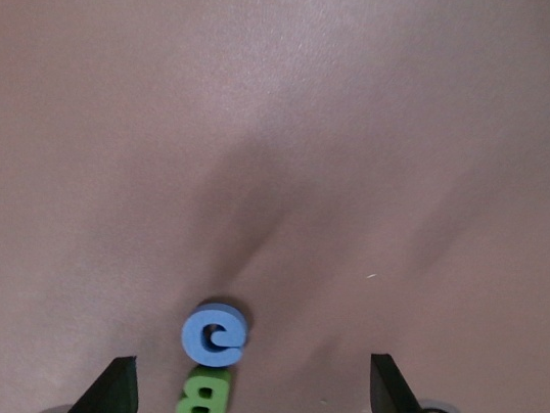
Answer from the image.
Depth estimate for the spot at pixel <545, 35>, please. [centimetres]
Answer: The spot at pixel <545, 35> has a depth from the camera of 17.6 centimetres.
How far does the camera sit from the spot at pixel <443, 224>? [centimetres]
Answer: In this image, the depth of the spot at pixel <443, 224> is roughly 19.1 centimetres.
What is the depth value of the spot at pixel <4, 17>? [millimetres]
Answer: From where the picture was taken, the spot at pixel <4, 17> is about 172 millimetres away.
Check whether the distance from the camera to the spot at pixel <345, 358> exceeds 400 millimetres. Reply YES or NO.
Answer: NO.
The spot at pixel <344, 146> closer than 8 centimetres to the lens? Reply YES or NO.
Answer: NO.
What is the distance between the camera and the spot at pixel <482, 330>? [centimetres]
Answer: The spot at pixel <482, 330> appears at a camera distance of 20.2 centimetres.
